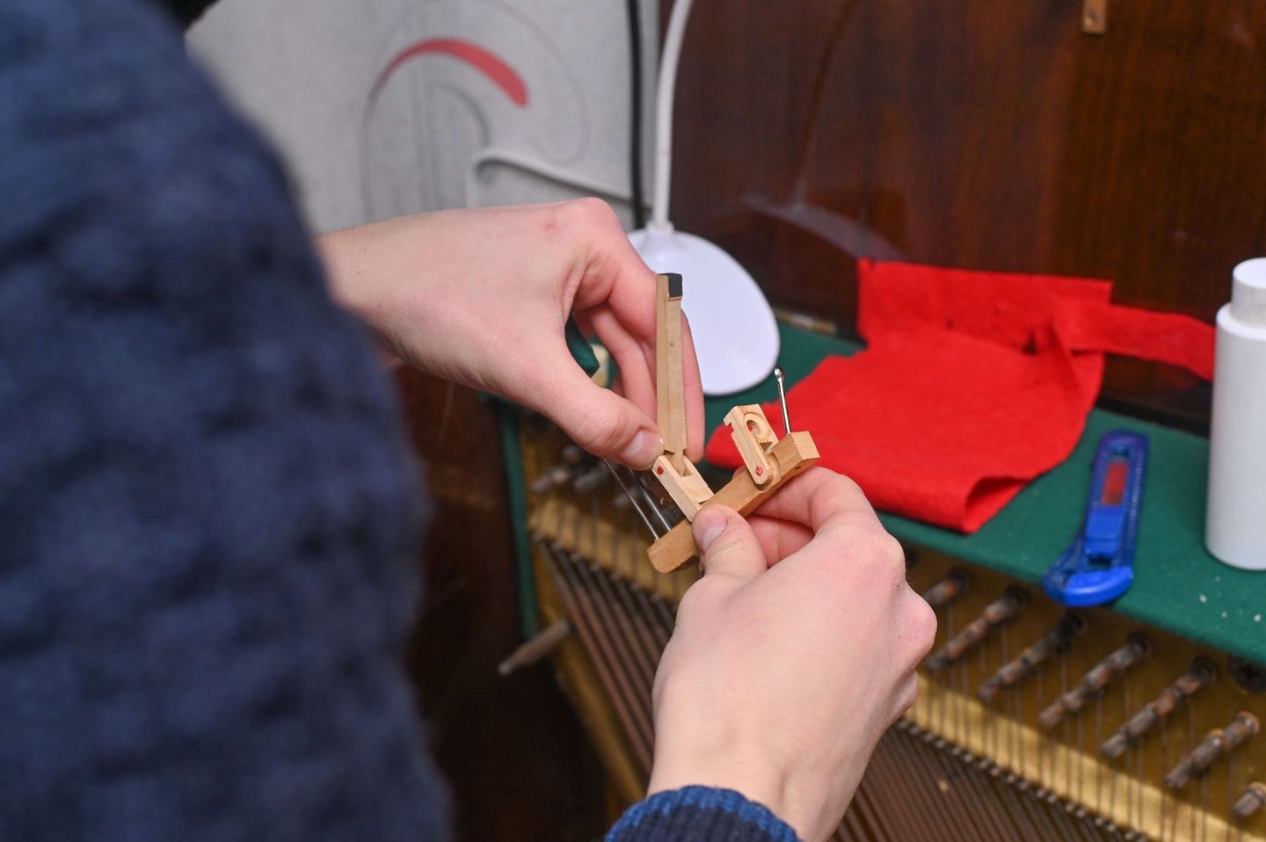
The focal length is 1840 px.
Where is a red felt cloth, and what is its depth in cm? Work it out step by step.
Location: (970, 382)
Endpoints: (708, 459), (1209, 325)
Apparent span = √((1209 - 708)² + (459 - 325)²) = 519 px
Real span ≈ 27.4 cm
Distance = focal length · real span / apparent span = 1840 · 27.4 / 519 = 97.1 cm
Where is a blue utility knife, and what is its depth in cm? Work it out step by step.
Location: (1104, 527)
Endpoints: (1079, 606), (1134, 433)
Apparent span = √((1134 - 1079)² + (606 - 433)²) = 182 px
Real span ≈ 8.6 cm
Distance = focal length · real span / apparent span = 1840 · 8.6 / 182 = 86.9 cm
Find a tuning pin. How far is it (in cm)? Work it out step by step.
Location: (1160, 708)
Endpoints: (1102, 755), (1211, 664)
Apparent span = √((1211 - 1102)² + (755 - 664)²) = 142 px
Real span ≈ 6.7 cm
Distance = focal length · real span / apparent span = 1840 · 6.7 / 142 = 86.8 cm
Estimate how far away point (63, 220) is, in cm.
45.3
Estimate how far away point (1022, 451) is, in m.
0.93
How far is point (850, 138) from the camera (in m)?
1.03
